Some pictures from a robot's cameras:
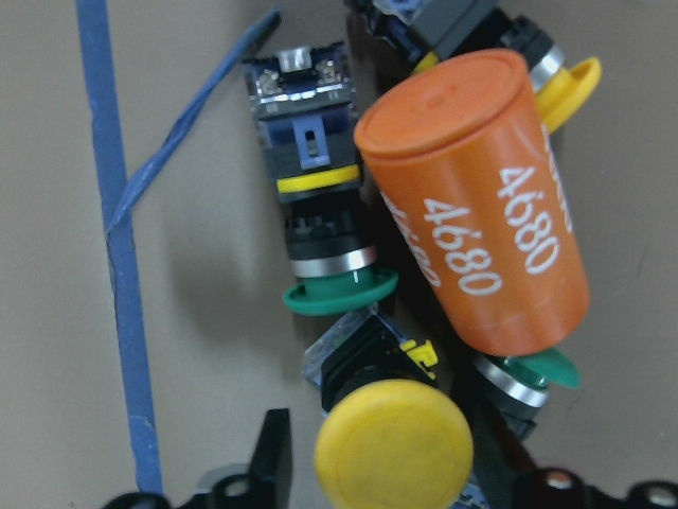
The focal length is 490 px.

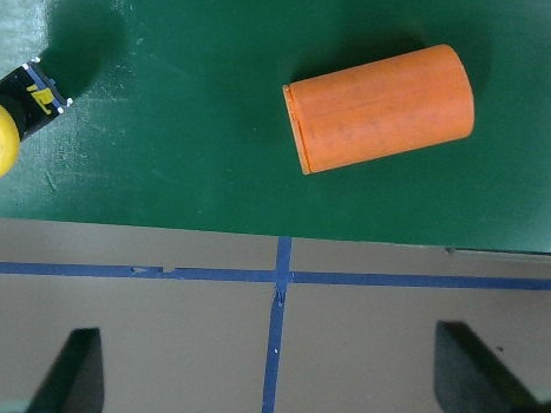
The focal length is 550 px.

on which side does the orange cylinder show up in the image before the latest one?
right
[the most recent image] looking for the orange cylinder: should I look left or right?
right
